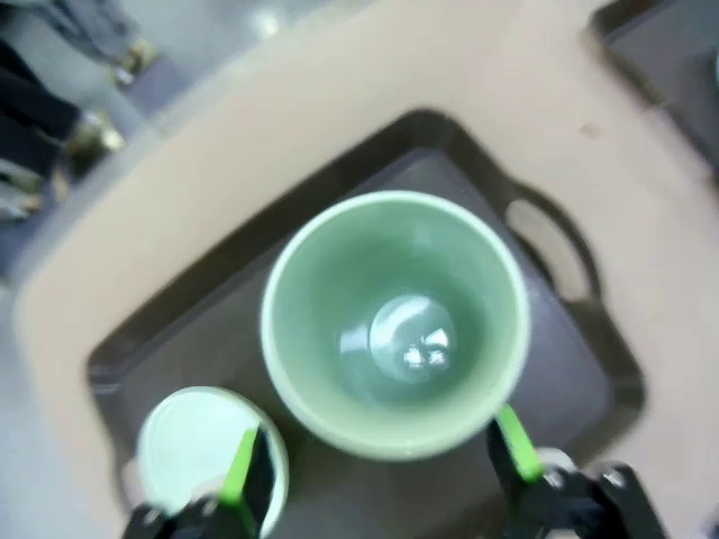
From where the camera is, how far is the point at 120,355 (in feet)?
1.051

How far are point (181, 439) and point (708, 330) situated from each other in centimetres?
42.9

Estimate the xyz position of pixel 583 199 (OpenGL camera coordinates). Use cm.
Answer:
(17.7, 6.0, -28.4)

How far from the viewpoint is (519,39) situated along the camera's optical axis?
0.317m

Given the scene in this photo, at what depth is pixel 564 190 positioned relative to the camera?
0.944 feet

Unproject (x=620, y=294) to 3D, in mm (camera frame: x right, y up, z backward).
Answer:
(200, -14, -267)

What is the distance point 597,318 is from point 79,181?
202.8cm

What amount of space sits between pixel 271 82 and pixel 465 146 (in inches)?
7.70

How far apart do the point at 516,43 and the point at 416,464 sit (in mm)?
370

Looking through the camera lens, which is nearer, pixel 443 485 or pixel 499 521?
pixel 499 521

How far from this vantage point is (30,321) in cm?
36.4

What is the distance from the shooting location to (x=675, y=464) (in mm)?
233

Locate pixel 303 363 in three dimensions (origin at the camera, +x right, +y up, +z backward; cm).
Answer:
(-2.1, -3.3, -15.3)

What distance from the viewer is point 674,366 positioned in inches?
9.78

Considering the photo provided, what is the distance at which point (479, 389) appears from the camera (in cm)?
14.3

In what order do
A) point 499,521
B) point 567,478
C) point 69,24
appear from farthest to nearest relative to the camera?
point 69,24, point 499,521, point 567,478

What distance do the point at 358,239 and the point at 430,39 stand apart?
275 millimetres

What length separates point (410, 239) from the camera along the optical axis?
0.164 m

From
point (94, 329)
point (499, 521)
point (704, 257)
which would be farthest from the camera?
point (94, 329)

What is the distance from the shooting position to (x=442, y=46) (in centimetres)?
32.8

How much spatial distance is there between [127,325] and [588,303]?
1.186ft

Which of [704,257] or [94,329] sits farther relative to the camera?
[94,329]

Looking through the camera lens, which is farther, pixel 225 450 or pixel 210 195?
pixel 210 195
